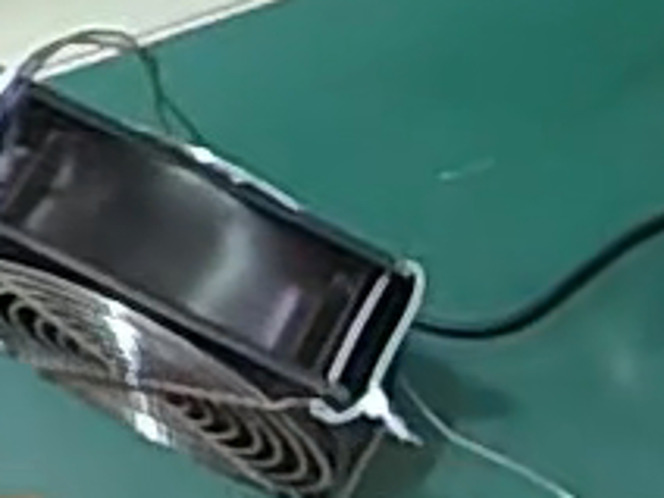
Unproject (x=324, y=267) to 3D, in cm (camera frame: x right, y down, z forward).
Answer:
(-0.2, 0.5, 43.6)

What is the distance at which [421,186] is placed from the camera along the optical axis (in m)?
0.562

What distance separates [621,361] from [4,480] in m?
0.187

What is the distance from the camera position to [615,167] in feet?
1.834

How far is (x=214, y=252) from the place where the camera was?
0.433 metres

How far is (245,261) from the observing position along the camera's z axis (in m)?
0.433

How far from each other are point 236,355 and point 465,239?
0.154 m

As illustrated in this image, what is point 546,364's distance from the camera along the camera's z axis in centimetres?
54.1

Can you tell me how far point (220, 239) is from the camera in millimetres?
433

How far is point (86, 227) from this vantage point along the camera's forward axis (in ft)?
1.435

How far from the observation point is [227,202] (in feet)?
1.418

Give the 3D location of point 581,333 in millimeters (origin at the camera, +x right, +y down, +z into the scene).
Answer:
(75, 26, 544)

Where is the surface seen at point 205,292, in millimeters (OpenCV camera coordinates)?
(-31, 11, 434)

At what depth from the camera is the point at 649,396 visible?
53.4cm
